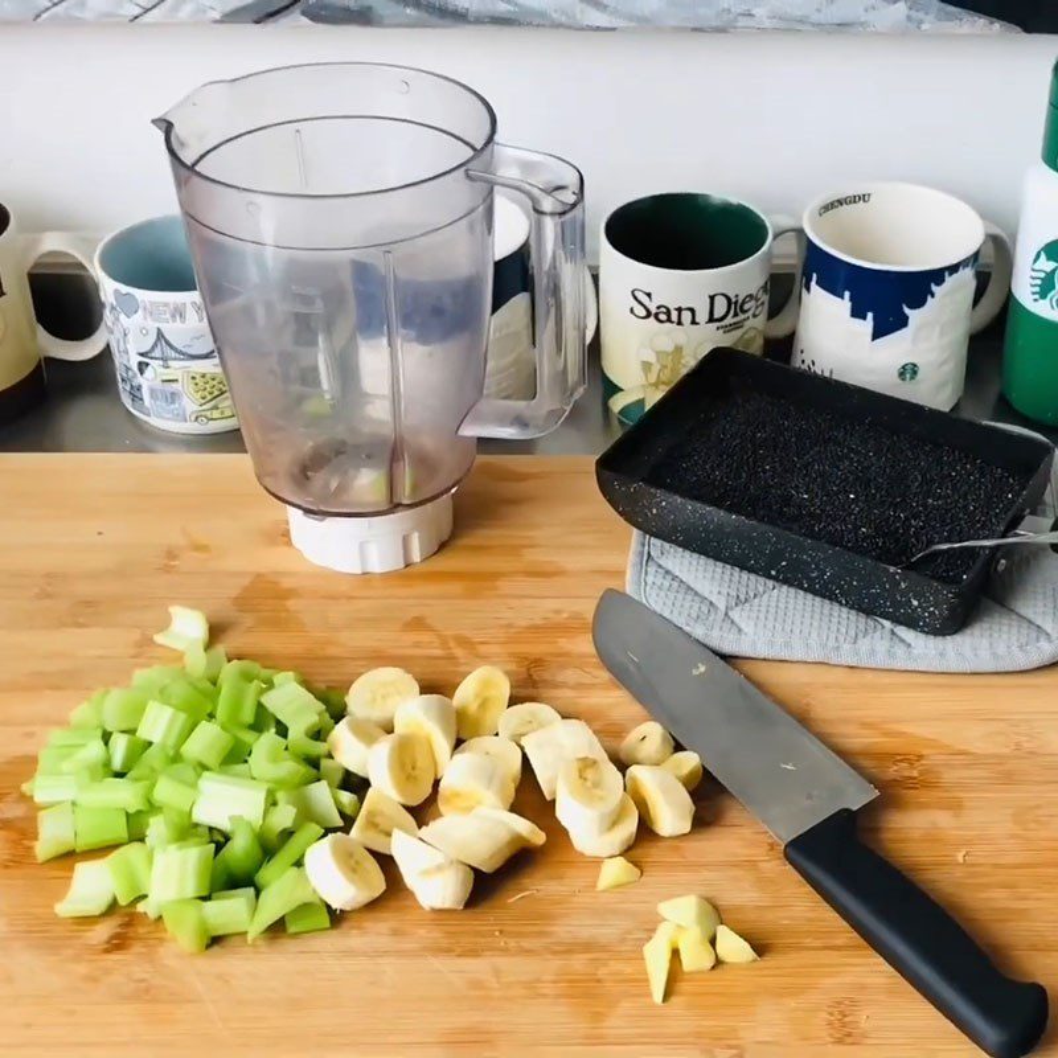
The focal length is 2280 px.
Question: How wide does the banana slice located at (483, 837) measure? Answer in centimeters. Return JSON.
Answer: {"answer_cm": 2.5}

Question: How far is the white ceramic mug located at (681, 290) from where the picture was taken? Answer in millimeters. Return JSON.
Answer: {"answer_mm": 1084}

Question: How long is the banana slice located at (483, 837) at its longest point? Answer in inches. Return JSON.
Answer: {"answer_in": 2.0}

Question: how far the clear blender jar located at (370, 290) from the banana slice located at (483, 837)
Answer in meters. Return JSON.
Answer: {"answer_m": 0.247}

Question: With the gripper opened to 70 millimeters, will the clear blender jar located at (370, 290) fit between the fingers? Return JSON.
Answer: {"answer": false}

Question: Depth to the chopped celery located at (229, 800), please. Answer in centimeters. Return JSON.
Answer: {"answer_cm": 92.9}

